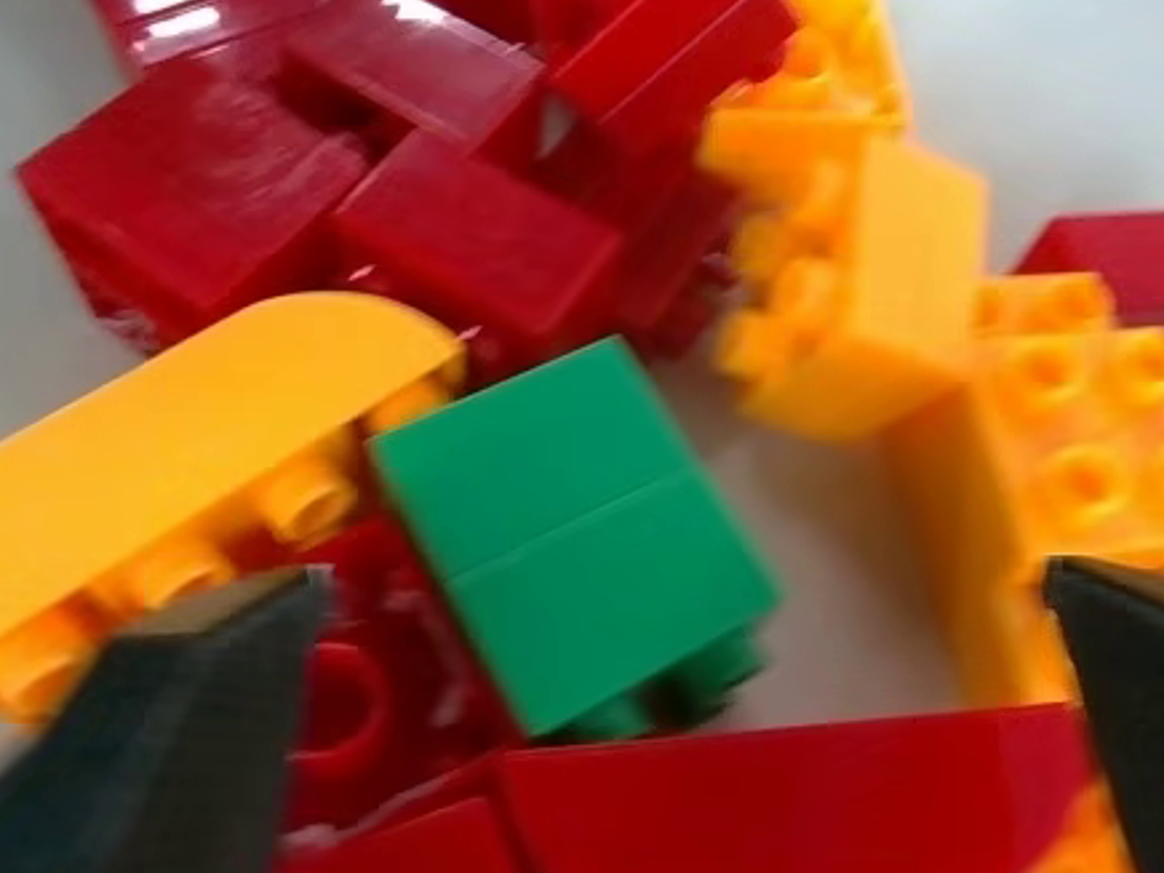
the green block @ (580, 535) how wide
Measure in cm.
Around 3.1 cm across.

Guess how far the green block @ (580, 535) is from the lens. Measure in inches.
That's 4.4 in.

